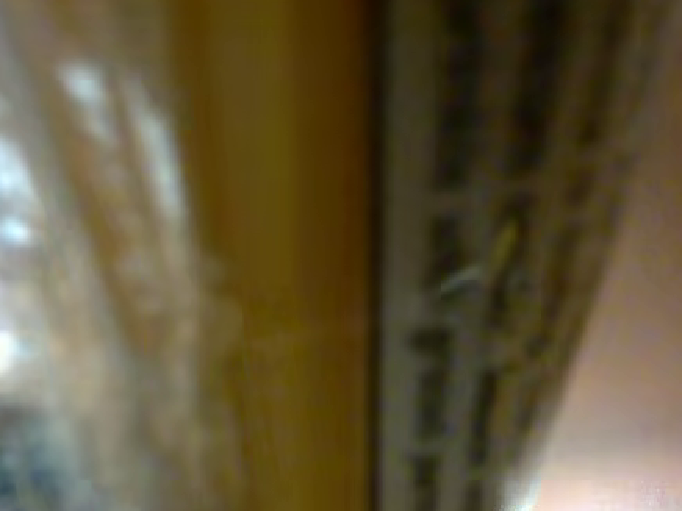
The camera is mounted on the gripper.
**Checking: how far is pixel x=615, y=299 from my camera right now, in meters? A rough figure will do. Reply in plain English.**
Looks like 0.45 meters.

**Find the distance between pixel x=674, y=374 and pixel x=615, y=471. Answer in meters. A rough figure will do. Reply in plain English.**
It's about 0.10 meters.

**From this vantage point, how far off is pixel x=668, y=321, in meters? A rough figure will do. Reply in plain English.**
0.44 meters.

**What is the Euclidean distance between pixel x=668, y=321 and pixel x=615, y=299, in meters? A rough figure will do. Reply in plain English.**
The distance is about 0.05 meters.

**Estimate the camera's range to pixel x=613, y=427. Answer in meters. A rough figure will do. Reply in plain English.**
Approximately 0.42 meters.

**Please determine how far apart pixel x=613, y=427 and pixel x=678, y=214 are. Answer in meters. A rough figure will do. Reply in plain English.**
approx 0.20 meters

